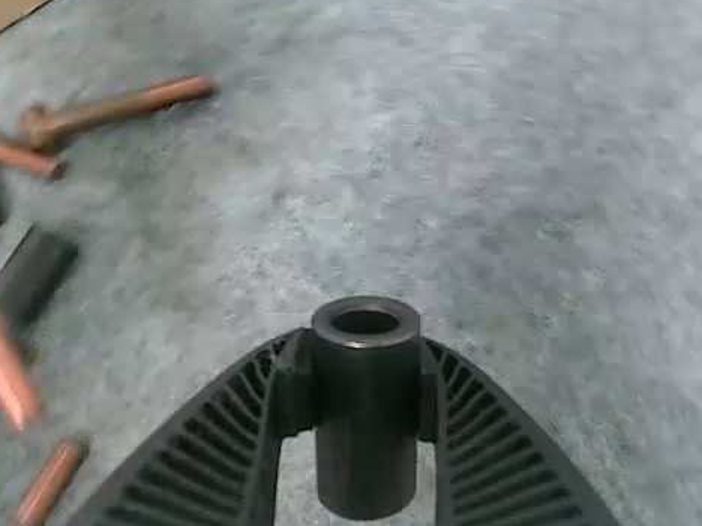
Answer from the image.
What is the distance between the camera and the black sleeve at column 363, row 445? Roughly is fine.

5 inches

hey which is further back, the point at column 635, row 6 or the point at column 603, row 490

the point at column 635, row 6

Not the pixel distance, the real one: how far is the point at column 419, row 192 from the black sleeve at column 363, row 445? Roughly is fine.

5 inches

How far is the point at column 365, row 60 from the point at column 603, row 490? Roughly is fine.

7 inches

